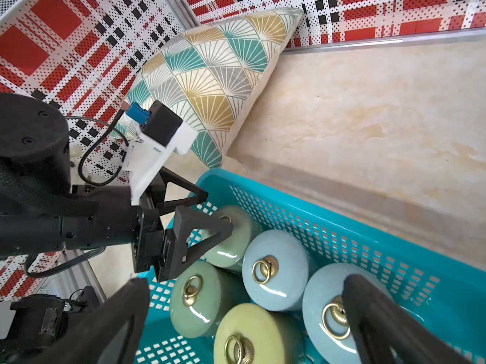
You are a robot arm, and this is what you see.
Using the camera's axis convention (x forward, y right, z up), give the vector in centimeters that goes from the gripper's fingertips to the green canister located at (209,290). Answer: (16.6, -4.3, -8.5)
